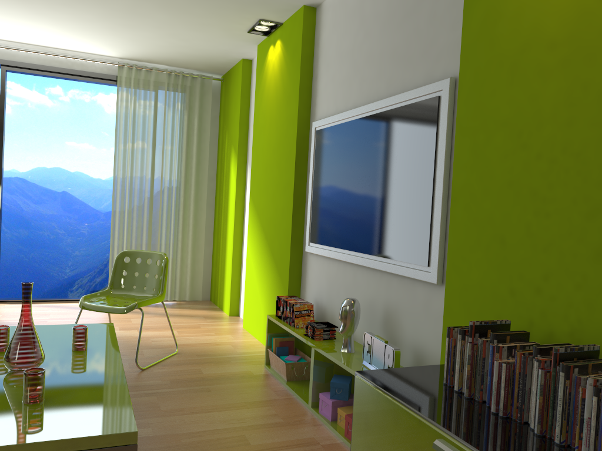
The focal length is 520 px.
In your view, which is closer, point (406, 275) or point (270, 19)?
point (406, 275)

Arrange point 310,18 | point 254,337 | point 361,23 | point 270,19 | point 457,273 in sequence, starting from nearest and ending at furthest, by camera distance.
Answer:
point 457,273, point 361,23, point 310,18, point 270,19, point 254,337

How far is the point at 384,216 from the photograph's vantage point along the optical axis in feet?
9.20

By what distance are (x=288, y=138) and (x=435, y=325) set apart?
2.07 metres

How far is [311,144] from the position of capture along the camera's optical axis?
3834mm

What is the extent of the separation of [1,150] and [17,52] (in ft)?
3.32

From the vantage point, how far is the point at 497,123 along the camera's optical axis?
1.96 meters

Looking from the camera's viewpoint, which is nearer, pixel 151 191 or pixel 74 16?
pixel 74 16

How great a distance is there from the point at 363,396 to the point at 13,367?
5.15 feet

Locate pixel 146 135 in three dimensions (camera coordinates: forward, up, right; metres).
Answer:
(5.72, 0.99, -1.69)

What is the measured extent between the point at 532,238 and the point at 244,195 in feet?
12.6

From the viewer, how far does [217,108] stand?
6.11m

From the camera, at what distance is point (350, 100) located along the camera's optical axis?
3.28m

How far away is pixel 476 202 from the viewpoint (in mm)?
2047

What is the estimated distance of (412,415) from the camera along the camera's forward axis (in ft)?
4.99

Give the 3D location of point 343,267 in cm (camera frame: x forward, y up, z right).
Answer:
(329, -26, 27)

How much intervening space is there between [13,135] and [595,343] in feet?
38.1

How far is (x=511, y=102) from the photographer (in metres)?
1.90

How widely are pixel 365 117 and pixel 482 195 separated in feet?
3.87

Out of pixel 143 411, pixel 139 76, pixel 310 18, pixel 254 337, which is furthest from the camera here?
pixel 139 76

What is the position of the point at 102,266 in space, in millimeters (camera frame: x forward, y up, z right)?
(11505, -915, -4379)

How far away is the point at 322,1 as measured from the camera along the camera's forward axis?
12.2 ft

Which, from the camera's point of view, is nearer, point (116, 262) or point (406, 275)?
point (406, 275)
